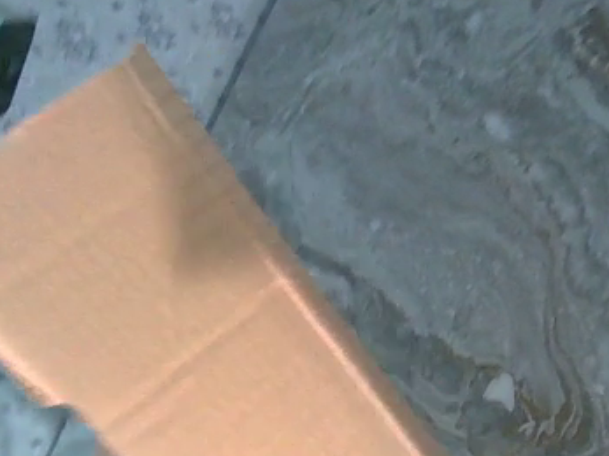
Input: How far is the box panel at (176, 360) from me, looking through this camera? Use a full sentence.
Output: Looking through the camera, the box panel at (176, 360) is about 116 millimeters away.
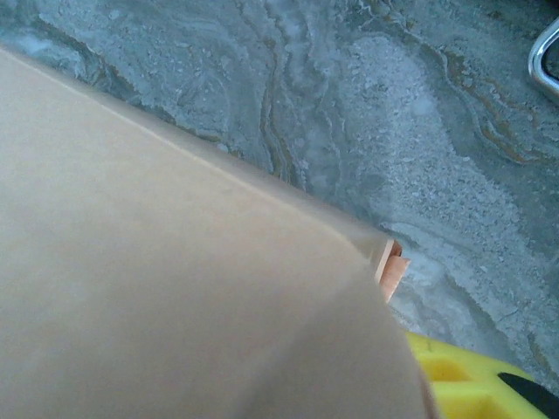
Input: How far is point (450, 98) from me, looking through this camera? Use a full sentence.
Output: Looking through the camera, point (450, 98) is about 193 millimeters away.
